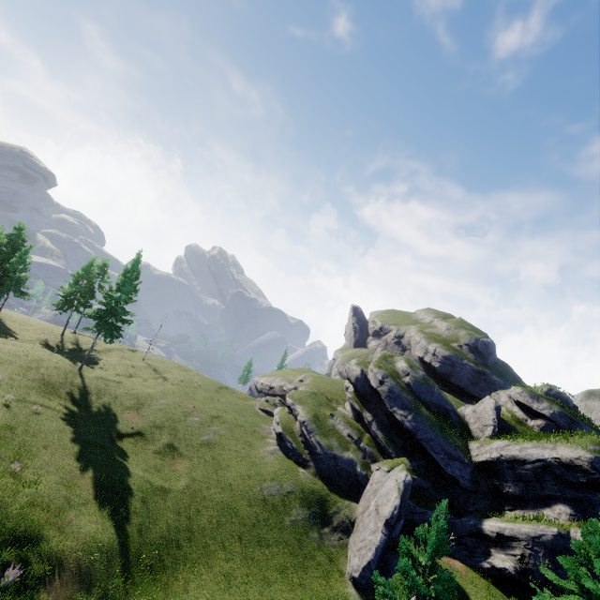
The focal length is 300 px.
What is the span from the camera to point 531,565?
21938 mm

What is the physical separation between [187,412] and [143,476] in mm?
12202

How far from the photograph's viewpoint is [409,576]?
12.0 meters

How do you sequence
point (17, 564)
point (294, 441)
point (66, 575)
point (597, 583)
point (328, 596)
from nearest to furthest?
point (17, 564)
point (66, 575)
point (597, 583)
point (328, 596)
point (294, 441)

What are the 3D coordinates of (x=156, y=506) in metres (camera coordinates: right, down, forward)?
(-10.83, 15.56, 22.58)

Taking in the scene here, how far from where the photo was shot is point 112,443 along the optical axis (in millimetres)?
26312

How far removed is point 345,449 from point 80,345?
4204cm

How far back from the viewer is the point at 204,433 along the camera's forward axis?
34.2m

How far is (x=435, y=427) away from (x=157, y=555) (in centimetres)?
2631

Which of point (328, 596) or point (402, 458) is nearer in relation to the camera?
point (328, 596)

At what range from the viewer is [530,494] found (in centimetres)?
2470

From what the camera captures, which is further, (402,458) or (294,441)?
(294,441)

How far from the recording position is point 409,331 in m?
65.6

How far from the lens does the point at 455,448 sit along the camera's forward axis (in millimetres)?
29609

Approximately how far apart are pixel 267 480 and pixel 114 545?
14.5 m

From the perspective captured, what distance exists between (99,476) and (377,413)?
28029mm

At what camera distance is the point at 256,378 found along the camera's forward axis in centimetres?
6256

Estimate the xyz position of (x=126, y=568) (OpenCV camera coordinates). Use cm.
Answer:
(-1010, 1560, 1742)

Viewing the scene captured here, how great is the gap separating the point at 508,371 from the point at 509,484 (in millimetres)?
42283

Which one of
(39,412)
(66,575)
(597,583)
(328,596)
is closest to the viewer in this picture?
(66,575)

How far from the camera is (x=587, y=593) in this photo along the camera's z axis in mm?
16500

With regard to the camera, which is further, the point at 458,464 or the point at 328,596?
the point at 458,464

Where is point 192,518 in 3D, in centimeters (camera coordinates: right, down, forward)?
(-844, 1720, 2358)
